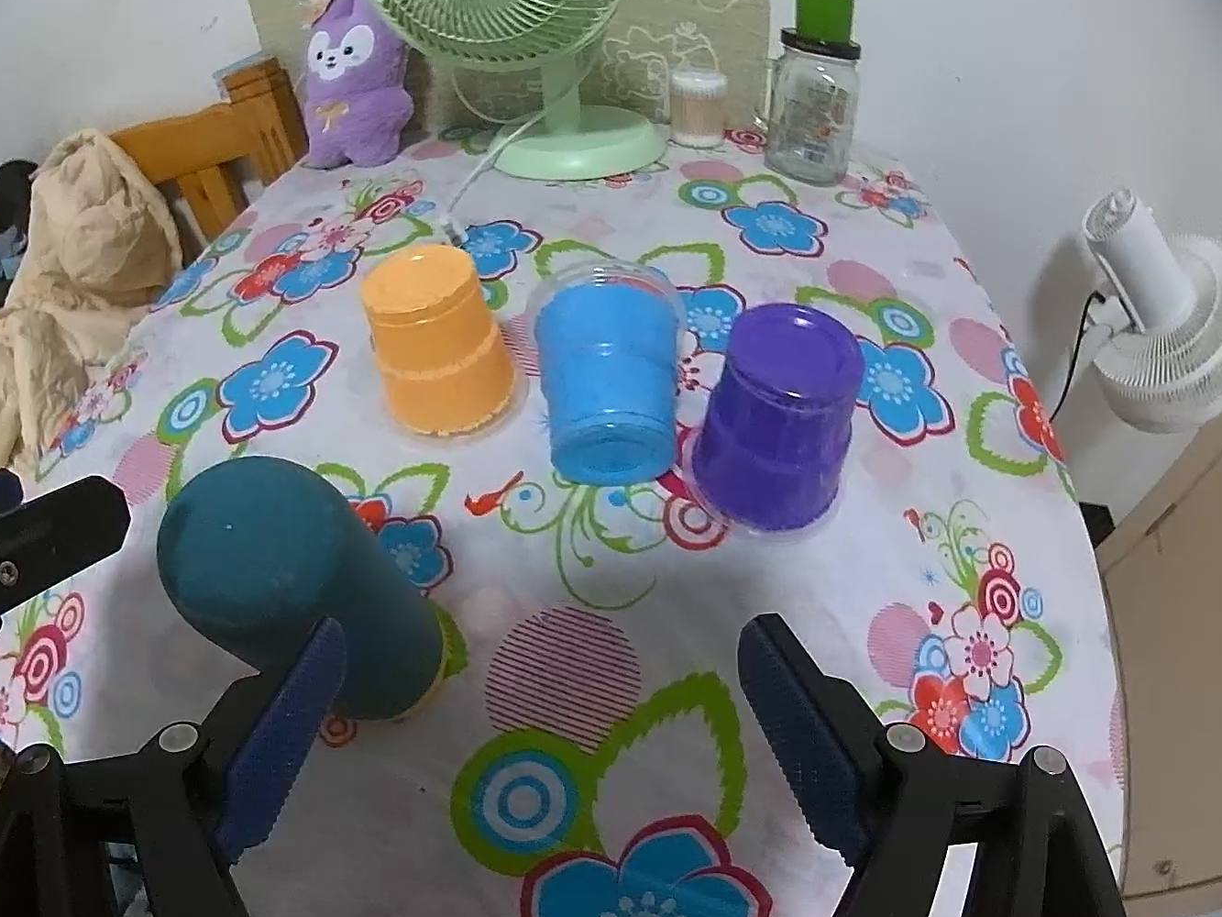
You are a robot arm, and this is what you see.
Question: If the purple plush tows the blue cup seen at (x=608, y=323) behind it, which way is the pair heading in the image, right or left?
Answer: Left.

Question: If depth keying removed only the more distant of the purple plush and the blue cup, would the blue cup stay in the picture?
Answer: Yes.

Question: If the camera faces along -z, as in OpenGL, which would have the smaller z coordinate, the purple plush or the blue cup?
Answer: The purple plush.

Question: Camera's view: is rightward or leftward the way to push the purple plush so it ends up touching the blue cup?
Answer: Rightward.

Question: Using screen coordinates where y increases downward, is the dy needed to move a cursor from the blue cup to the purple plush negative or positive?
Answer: Negative.

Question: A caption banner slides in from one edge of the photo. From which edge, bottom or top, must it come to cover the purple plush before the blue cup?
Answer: Top.

